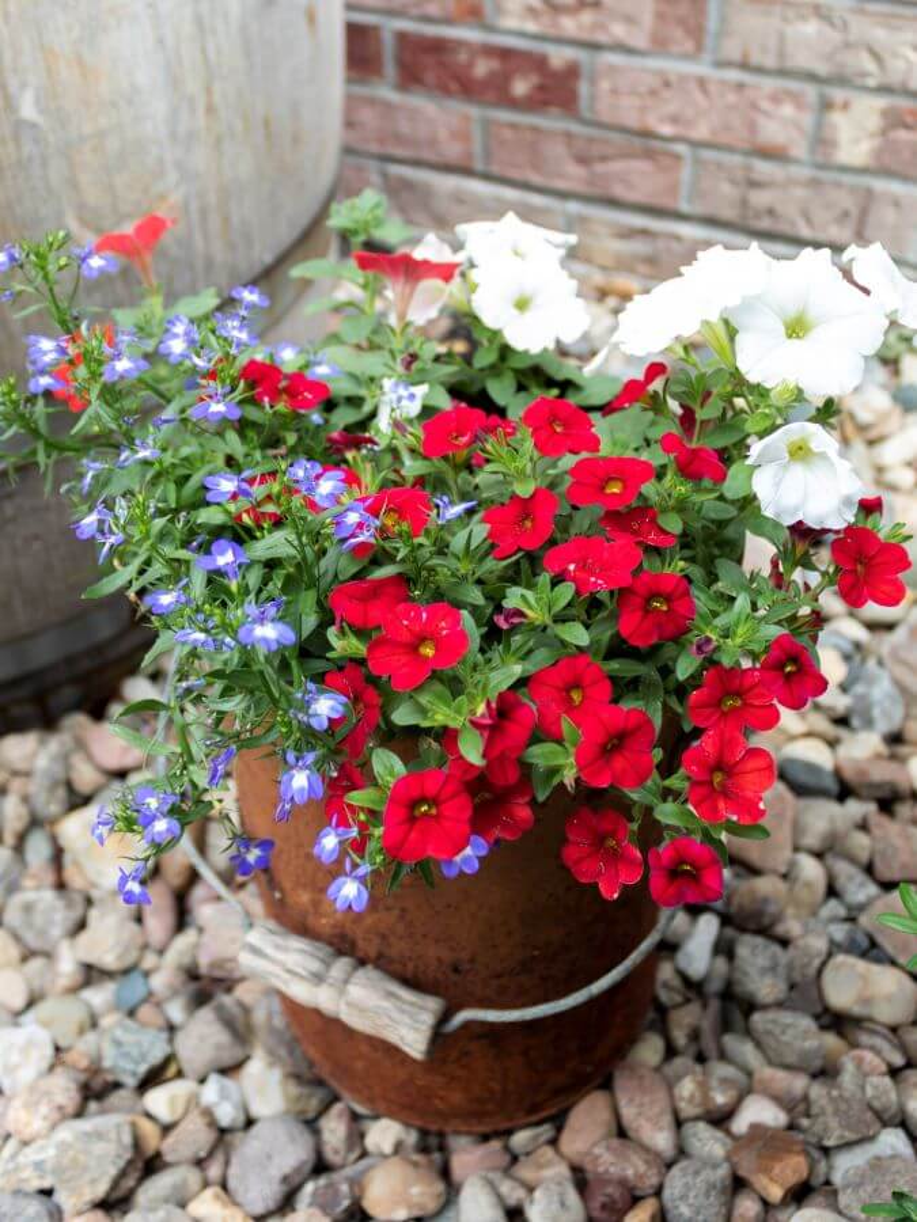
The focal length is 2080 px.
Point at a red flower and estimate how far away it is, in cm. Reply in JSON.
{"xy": [404, 273], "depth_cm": 118.8}
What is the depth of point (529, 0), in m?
1.81
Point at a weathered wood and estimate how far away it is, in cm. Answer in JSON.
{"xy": [343, 989], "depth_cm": 113.2}
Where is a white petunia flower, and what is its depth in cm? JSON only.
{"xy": [807, 327], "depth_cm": 104.4}
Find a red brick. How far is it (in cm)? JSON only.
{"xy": [704, 109], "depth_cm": 178.9}
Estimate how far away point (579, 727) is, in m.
0.99
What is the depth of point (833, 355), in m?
1.03
